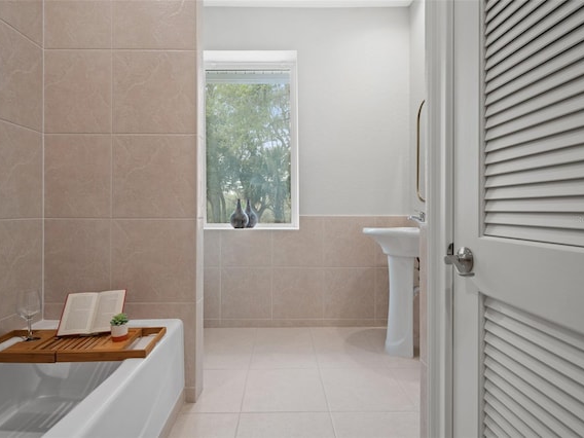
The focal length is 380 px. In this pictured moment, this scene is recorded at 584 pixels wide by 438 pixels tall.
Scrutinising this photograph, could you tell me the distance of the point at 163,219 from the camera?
1.90m

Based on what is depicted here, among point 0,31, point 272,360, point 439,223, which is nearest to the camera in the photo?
point 439,223

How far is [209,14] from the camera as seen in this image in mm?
3196

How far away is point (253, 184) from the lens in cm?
344

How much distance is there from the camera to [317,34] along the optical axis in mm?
3221

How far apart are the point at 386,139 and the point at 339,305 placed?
148cm

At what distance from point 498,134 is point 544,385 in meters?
0.55

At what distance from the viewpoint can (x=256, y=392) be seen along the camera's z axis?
2045mm

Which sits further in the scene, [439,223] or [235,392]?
[235,392]

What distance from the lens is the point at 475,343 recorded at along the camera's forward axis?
0.99 m

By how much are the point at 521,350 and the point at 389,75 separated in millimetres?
2867

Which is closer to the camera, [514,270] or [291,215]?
[514,270]

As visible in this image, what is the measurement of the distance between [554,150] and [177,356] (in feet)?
5.59

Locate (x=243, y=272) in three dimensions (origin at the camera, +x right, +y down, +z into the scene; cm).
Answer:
(-42, 46, 320)

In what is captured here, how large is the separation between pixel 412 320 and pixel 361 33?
93.3 inches

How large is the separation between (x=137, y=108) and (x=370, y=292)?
230 centimetres

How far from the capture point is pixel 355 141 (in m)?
3.24

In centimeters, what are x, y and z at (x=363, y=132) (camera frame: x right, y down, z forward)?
(61, -74, 324)

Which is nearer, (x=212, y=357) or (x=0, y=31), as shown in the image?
(x=0, y=31)

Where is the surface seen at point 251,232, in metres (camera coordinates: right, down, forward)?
(-0.35, 0.12, 3.21)

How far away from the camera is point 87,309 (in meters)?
1.68

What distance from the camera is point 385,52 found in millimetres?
3236

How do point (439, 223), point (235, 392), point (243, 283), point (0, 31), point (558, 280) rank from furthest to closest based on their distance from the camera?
point (243, 283) → point (235, 392) → point (0, 31) → point (439, 223) → point (558, 280)
